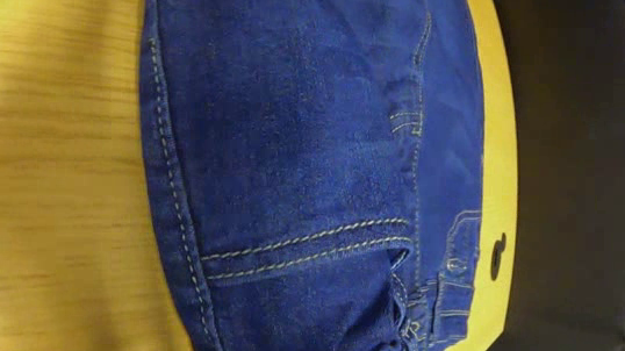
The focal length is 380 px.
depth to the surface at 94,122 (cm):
9
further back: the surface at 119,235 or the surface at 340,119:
surface at 340,119
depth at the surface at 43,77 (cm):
8
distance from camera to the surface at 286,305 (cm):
10
